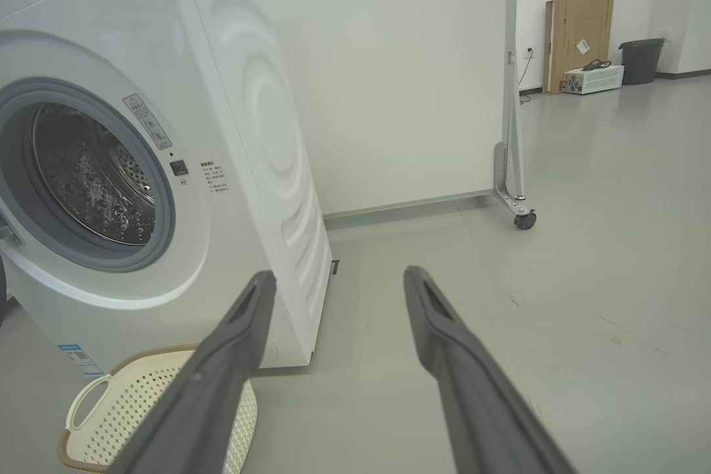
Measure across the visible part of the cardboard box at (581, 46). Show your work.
Actual span ≈ 43.5 cm
Edges: (546, 45), (608, 48)
Span in the image = √((608 - 546)² + (48 - 45)²) = 62 px
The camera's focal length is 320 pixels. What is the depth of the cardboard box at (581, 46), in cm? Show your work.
Distance from the camera = focal length × actual span / span in the image = 320 × 43.5 / 62 = 224.5 cm
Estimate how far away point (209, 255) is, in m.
0.537
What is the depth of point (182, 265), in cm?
57.4
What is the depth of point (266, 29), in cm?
65.0
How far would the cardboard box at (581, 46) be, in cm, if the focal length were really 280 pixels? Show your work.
Distance from the camera = focal length × actual span / span in the image = 280 × 43.5 / 62 = 196.5 cm
